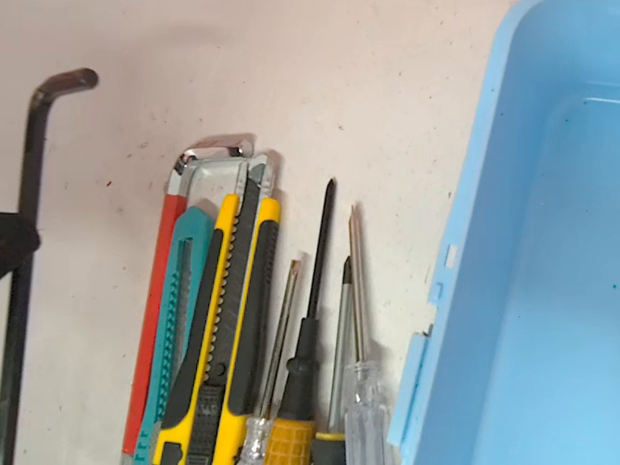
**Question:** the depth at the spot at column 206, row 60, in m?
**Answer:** Approximately 0.350 meters

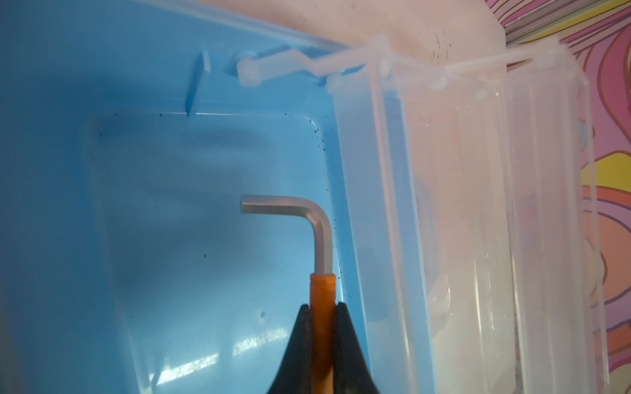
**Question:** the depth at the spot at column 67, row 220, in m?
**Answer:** Approximately 0.096 meters

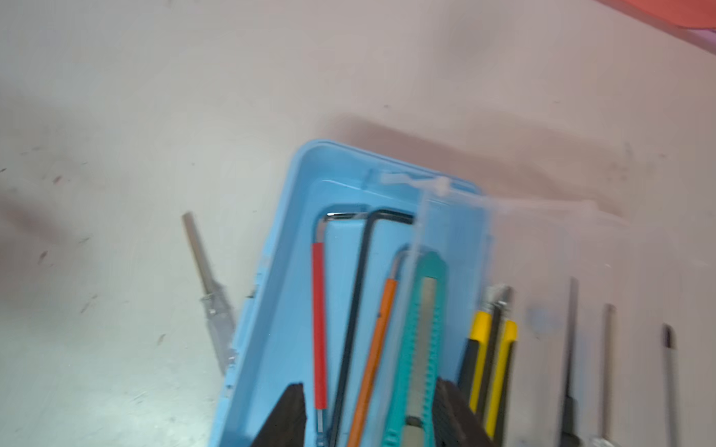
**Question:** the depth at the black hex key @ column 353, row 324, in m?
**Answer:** Approximately 0.305 meters

